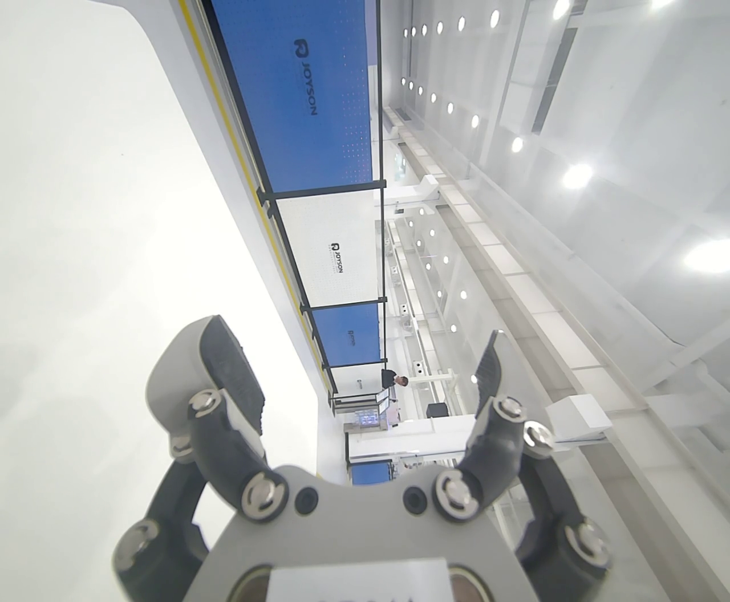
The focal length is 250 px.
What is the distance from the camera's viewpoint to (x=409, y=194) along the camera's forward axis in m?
5.492

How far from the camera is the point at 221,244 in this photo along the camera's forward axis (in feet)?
1.209

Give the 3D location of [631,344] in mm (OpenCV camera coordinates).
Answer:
(3009, 412, 2796)

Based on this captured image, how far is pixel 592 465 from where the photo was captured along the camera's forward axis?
289.4cm

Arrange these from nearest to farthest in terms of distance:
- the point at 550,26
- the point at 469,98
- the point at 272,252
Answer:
the point at 272,252, the point at 550,26, the point at 469,98

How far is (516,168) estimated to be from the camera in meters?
4.028

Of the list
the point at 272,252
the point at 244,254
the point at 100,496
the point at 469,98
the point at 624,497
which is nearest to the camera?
the point at 100,496

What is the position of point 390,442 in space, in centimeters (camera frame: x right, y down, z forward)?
(47.9, 201.0, 375.1)

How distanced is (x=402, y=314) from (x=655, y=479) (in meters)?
3.971

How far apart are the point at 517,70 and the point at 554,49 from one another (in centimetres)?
57.6

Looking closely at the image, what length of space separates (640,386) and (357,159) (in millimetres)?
3703

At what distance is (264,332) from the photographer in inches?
20.25

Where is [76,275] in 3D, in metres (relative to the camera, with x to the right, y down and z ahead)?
(-0.195, -0.021, 0.175)

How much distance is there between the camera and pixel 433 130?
5990mm

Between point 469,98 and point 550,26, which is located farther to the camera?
point 469,98

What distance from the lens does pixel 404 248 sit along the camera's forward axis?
6.424 meters

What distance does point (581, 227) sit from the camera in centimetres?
320.4

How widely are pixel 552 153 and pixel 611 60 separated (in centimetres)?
92.6

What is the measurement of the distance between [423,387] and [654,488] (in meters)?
2.983

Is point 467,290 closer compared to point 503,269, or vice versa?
point 503,269

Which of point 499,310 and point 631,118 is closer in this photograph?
point 631,118

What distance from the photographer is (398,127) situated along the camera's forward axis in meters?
6.438

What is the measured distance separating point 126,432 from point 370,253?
2.002 metres
